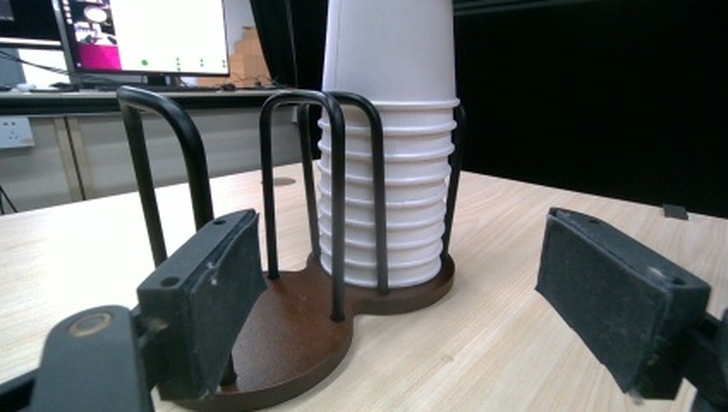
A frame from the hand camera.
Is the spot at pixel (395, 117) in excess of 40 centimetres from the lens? no
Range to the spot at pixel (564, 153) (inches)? ~26.4 inches
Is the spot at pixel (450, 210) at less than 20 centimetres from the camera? no
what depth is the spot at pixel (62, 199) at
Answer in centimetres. ~124.2 centimetres
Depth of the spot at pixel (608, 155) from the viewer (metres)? ~0.622 metres
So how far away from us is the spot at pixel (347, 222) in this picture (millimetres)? ~224 millimetres
